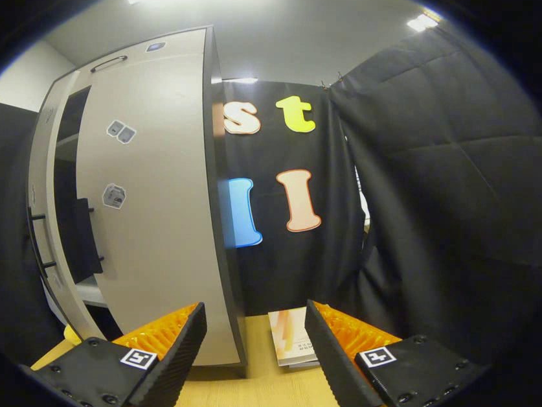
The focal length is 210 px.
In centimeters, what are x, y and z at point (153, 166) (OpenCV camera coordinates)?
(-19.1, -7.3, 29.7)

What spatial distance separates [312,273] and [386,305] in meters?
0.420

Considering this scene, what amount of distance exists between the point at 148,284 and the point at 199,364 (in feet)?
0.924

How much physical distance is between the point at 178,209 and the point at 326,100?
123.5 centimetres

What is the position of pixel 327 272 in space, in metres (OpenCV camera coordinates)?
(0.287, 0.383, 0.949)

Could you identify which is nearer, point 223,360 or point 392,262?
point 223,360

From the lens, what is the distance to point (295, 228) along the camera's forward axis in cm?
92.9

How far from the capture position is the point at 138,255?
296 millimetres

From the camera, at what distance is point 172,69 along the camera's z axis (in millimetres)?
289

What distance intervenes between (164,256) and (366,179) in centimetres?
92.4

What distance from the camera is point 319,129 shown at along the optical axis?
1092 mm

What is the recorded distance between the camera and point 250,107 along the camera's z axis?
0.990 meters

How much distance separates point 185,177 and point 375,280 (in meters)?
0.938

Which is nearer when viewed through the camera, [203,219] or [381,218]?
[203,219]

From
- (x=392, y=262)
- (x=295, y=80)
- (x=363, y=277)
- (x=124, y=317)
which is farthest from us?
(x=295, y=80)

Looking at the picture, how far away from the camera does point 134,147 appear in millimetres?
285

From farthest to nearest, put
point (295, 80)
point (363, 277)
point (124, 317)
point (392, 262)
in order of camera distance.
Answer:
point (295, 80), point (363, 277), point (392, 262), point (124, 317)

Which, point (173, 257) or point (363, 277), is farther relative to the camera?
point (363, 277)

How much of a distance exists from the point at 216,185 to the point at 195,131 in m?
0.112

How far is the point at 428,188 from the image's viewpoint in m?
0.570

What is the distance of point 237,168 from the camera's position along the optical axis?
901mm

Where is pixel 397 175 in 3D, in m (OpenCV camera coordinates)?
(0.516, -0.138, 0.720)

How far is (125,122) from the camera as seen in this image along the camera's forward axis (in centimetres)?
27.6
